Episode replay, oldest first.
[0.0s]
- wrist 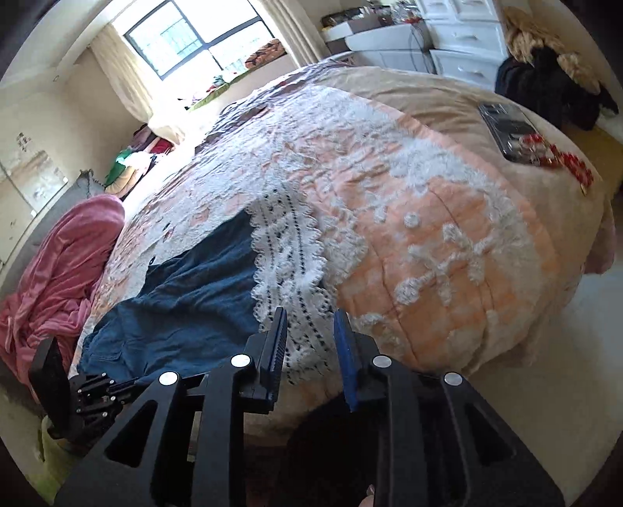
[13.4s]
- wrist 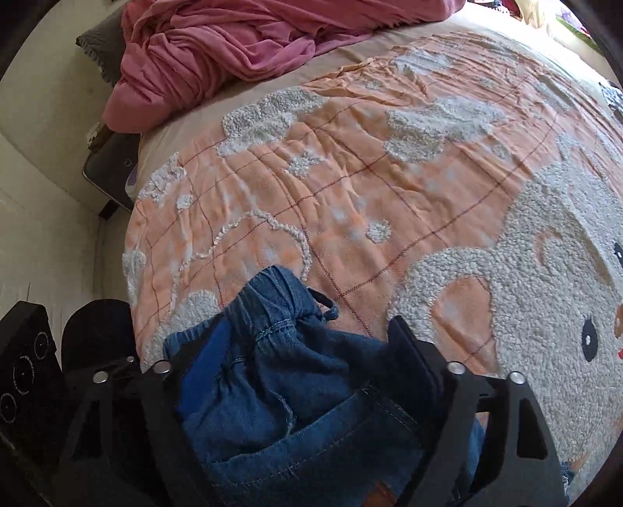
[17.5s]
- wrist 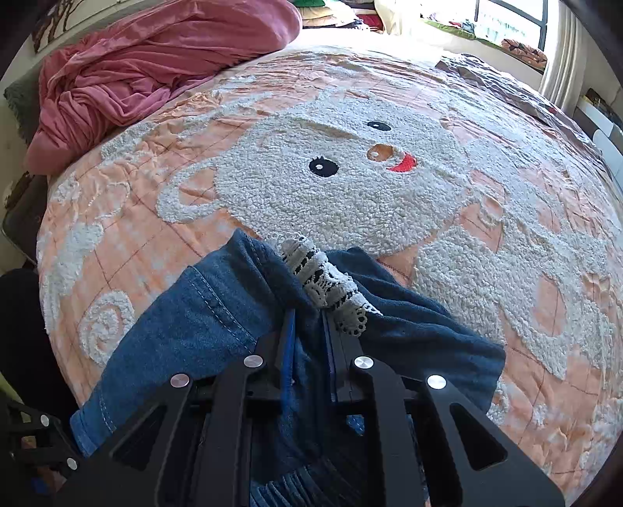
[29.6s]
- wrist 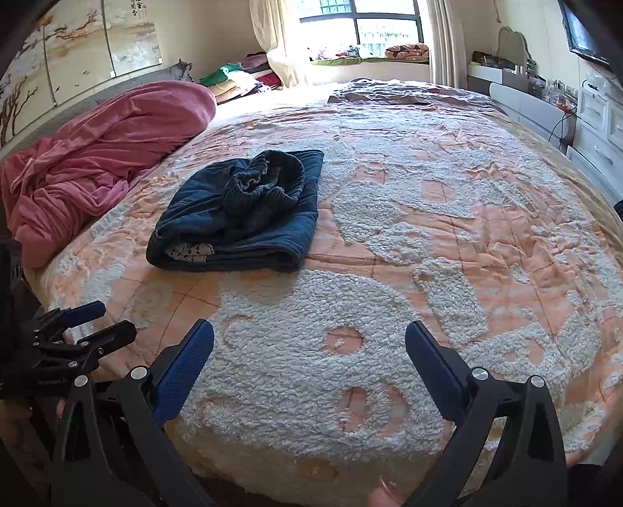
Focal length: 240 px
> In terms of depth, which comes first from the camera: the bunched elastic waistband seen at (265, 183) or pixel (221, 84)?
The bunched elastic waistband seen at (265, 183) is the nearer one.
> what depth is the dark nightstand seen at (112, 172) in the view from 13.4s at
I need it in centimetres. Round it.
About 83 cm.
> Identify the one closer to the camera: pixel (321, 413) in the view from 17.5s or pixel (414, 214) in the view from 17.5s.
The nearer one is pixel (321, 413) in the view from 17.5s.
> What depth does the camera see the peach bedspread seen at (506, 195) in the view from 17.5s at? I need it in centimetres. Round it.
The depth is 18 cm.
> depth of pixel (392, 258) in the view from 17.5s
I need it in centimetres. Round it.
Its depth is about 15 cm.
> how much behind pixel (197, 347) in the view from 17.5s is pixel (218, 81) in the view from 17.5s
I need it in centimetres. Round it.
36 cm, approximately.
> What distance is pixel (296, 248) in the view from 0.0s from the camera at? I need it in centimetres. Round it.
20 cm from the camera.
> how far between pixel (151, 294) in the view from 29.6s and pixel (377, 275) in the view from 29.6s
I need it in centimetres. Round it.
Looks like 23 cm.
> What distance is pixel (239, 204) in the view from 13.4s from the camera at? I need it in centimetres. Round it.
Roughly 20 cm from the viewpoint.
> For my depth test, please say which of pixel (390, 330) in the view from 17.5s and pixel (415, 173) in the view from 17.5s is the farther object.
Farther: pixel (415, 173) in the view from 17.5s
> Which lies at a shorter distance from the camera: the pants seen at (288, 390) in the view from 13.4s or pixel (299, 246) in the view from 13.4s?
The pants seen at (288, 390) in the view from 13.4s is closer to the camera.
